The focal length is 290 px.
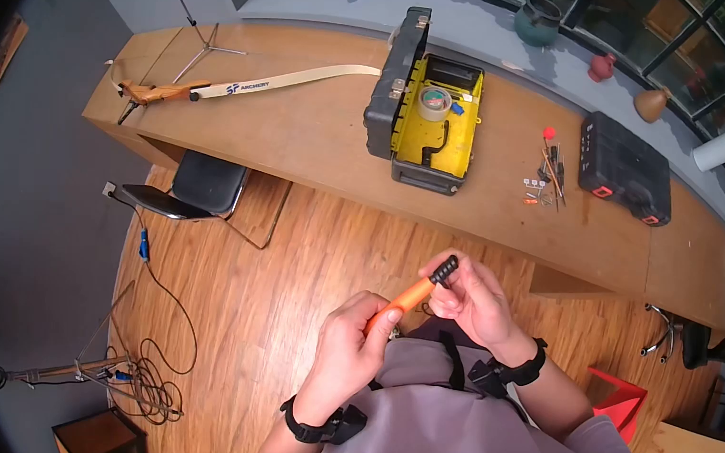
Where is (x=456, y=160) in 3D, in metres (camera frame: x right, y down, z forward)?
(0.248, -0.179, 0.741)

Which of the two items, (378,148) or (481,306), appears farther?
(378,148)

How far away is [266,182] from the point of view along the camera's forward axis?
1.593 metres

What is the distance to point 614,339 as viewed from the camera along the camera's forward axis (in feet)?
4.489

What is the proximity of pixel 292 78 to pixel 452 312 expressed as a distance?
77.5 cm

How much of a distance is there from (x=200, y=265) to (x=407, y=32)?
1.597 meters

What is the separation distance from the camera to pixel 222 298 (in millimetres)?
1484

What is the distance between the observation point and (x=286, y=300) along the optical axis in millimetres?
1497

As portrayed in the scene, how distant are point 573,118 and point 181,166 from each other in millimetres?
1637

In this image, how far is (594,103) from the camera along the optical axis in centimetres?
64.6

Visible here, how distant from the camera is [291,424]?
0.286 metres

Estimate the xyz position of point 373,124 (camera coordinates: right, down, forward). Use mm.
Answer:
(16, -179, 494)

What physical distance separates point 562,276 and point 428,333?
1.250 metres

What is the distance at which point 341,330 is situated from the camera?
0.957 feet

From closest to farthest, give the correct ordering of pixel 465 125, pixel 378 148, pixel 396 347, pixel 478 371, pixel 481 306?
pixel 481 306
pixel 478 371
pixel 396 347
pixel 378 148
pixel 465 125

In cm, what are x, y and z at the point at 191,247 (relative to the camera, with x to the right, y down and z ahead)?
(-104.3, 11.8, 155.2)

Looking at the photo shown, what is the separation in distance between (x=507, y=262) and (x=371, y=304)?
4.540 feet

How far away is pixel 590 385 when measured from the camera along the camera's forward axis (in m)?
1.346

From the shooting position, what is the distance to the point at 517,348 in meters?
0.288

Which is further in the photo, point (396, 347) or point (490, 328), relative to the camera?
point (396, 347)

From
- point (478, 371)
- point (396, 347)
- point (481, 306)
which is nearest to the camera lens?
point (481, 306)

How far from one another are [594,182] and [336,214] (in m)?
1.215
